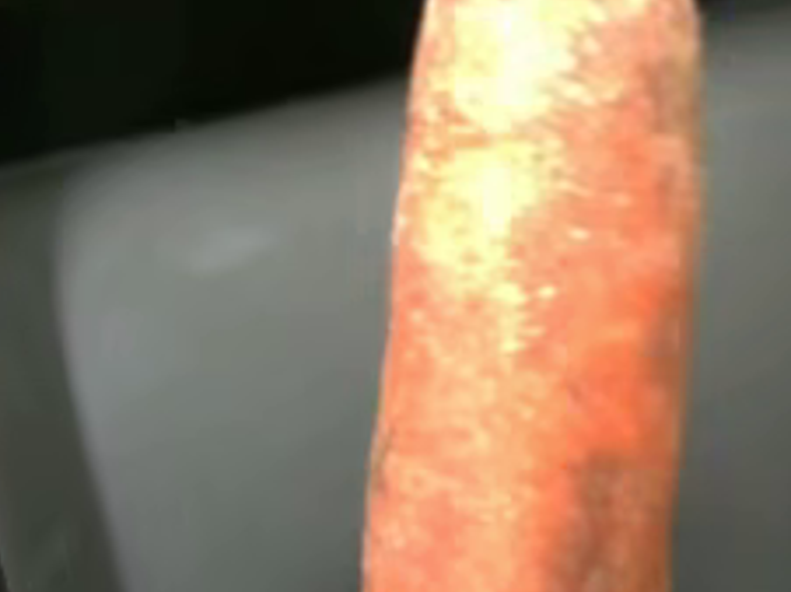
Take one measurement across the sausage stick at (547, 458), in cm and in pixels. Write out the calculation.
Physical span ≈ 2.1 cm
Edge pixels: (373, 447), (677, 467)
Span in the image = √((677 - 373)² + (467 - 447)²) = 305 px
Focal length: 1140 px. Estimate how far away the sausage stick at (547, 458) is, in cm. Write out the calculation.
Depth = focal length · physical span / span in the image = 1140 · 2.1 / 305 = 7.8 cm
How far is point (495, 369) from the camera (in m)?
0.075
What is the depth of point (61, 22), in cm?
14.0
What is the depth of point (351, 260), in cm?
16.4
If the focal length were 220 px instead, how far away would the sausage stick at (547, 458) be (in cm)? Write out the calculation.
Depth = focal length · physical span / span in the image = 220 · 2.1 / 305 = 1.5 cm
